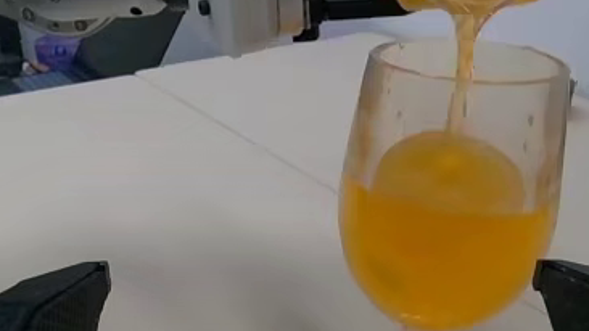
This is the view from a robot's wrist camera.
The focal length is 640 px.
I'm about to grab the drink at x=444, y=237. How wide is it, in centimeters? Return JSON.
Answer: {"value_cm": 5.9}
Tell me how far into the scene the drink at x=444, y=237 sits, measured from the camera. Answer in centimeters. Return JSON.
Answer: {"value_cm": 18.0}
